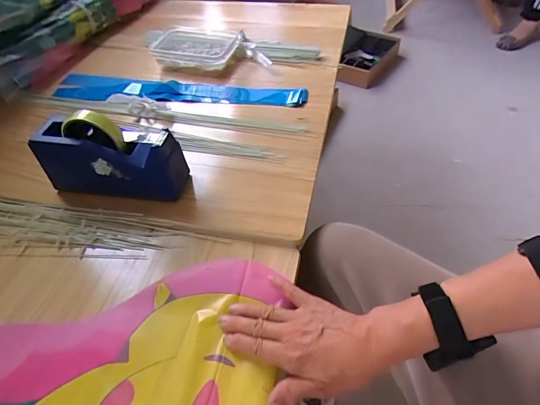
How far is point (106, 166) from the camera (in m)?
0.524
